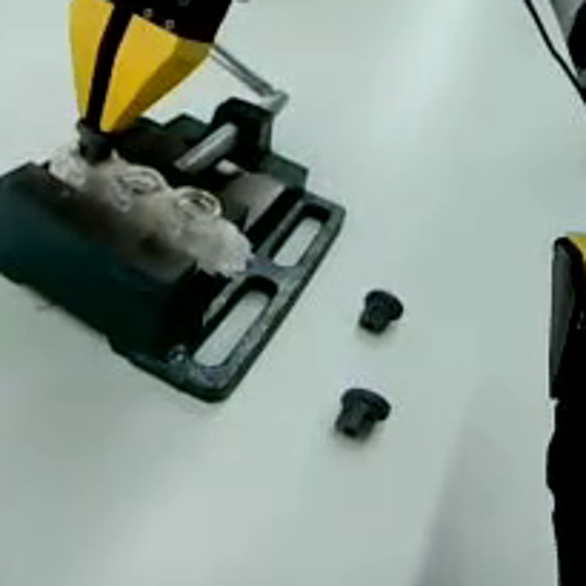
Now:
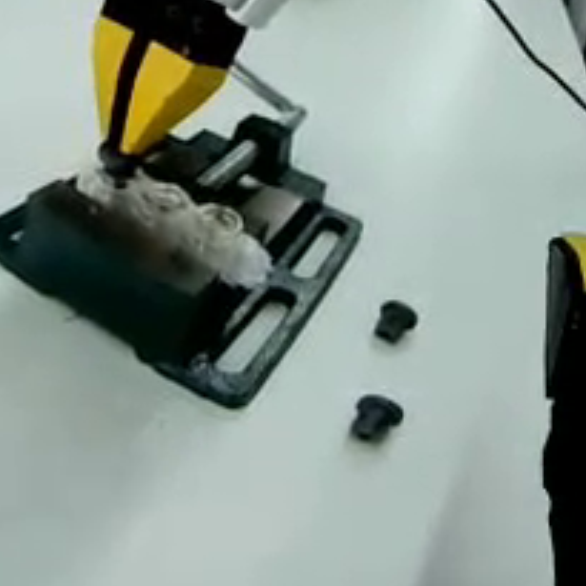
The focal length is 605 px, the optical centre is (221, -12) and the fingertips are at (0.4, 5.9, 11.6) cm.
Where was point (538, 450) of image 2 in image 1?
[543, 449]
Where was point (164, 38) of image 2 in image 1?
[146, 11]
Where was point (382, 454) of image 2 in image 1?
[369, 450]
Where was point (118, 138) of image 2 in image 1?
[97, 115]
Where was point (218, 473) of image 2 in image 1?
[201, 467]
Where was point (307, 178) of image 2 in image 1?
[288, 164]
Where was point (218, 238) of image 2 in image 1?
[196, 223]
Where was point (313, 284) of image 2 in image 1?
[294, 273]
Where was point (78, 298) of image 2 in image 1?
[50, 286]
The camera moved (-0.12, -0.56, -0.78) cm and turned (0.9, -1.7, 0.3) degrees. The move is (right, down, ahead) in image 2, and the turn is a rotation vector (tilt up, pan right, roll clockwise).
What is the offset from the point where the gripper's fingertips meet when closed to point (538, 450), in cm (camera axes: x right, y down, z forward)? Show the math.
Same point in image 1: (543, 449)
Lens distortion: too large to triangulate
Estimated depth ≈ 17.4 cm
Right of the camera ≈ 13.5 cm
Down from the camera ≈ 19.7 cm
From the fingertips = (right, down, depth) - fingertips = (13.5, 19.7, 17.4) - (0.4, 5.9, 11.6) = (13.1, 13.8, 5.8) cm
Between the fingers? no
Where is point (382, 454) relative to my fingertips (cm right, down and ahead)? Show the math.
Same point in image 1: (369, 450)
Lens distortion: too large to triangulate
Estimated depth ≈ 17.5 cm
Right of the camera ≈ 6.2 cm
Down from the camera ≈ 17.9 cm
From the fingertips = (right, down, depth) - fingertips = (6.2, 17.9, 17.5) - (0.4, 5.9, 11.6) = (5.8, 12.0, 5.9) cm
Between the fingers? no
